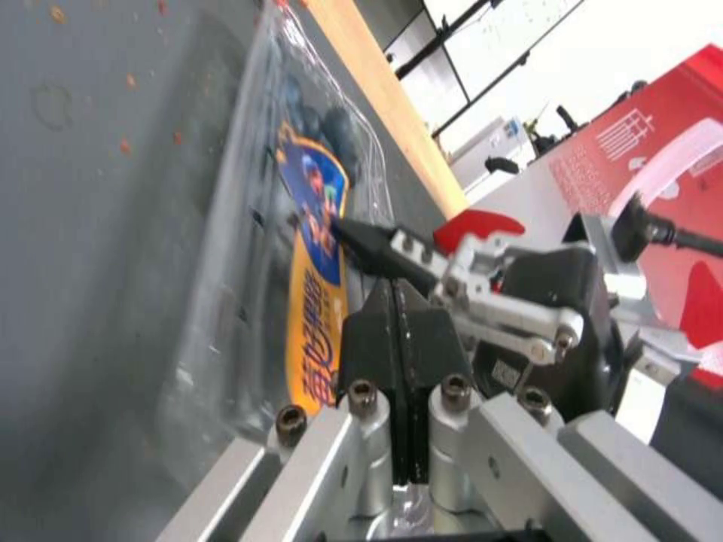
Say the depth of the point at <637, 316>. [cm] Leave out the unit.

16

Say the depth of the point at <105, 28>. [cm] Leave out the unit.

14

Say the depth of the point at <143, 168>. [cm] Leave out the unit.

13

Say the depth of the point at <106, 205>. [cm] Leave out the unit.

12

Say the depth of the point at <249, 322>. [cm] Leave out the unit.

15

Say the depth of the point at <562, 484>. [cm] Leave out the unit.

6

How far does the camera sit from the point at <157, 441>, in cm? Leave out the unit.

11

What distance is there between the point at <637, 316> and the point at <106, 205>, in cm? Leave out the unit.

21

